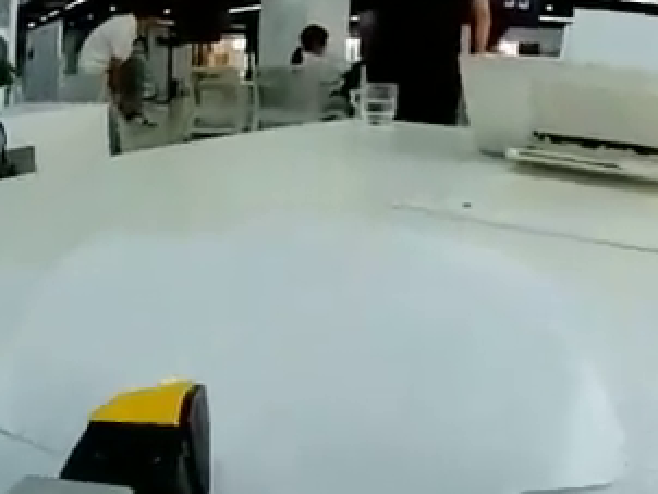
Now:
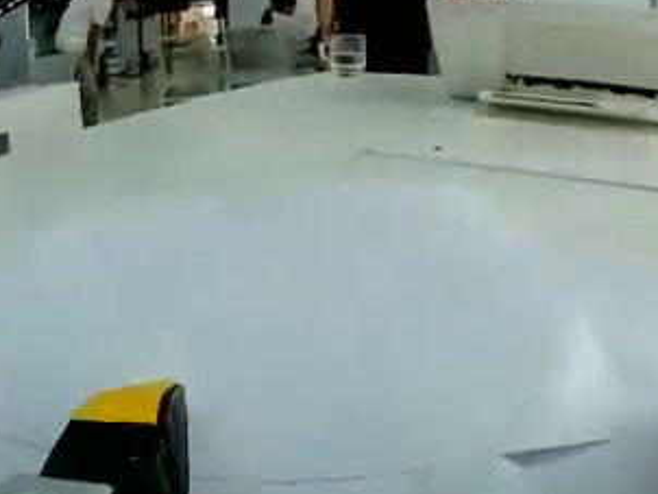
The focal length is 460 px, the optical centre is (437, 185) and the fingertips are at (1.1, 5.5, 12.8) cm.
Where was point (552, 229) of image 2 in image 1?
[573, 288]
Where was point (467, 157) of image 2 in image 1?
[494, 215]
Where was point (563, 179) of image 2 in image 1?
[584, 240]
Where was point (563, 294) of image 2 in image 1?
[578, 349]
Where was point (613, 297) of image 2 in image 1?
[625, 353]
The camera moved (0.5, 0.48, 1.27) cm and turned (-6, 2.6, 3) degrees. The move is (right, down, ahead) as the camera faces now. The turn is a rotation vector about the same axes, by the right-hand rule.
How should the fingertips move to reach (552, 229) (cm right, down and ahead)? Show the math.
Same point in image 1: (573, 288)
Lens distortion: small
With the camera's turn undone = (573, 288) rotated by (6, -2.6, -3) degrees = (552, 231)
Shift in y = 231 - 229 = 2 px, too small to triangulate
Estimated depth ~ 23.6 cm
Right of the camera ~ 6.1 cm
Down from the camera ~ 2.3 cm
From the fingertips = (right, down, depth) - fingertips = (6.1, 2.3, 23.6) - (1.1, 5.5, 12.8) = (5.0, -3.2, 10.8) cm
Between the fingers? no
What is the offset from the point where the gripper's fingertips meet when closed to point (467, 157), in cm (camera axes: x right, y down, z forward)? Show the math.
Same point in image 1: (494, 215)
Lens distortion: small
With the camera's turn undone = (494, 215) rotated by (6, -2.6, -3) degrees = (473, 164)
Shift in y = 164 - 157 = 7 px, too small to triangulate
Estimated depth ~ 35.6 cm
Right of the camera = (x - centre x) * depth / focal length = (467 - 437) * 35.6 / 460 = 2.3 cm
Down from the camera = (y - centre y) * depth / focal length = (157 - 185) * 35.6 / 460 = -2.2 cm
From the fingertips = (right, down, depth) - fingertips = (2.3, -2.2, 35.6) - (1.1, 5.5, 12.8) = (1.2, -7.7, 22.8) cm
Between the fingers? no
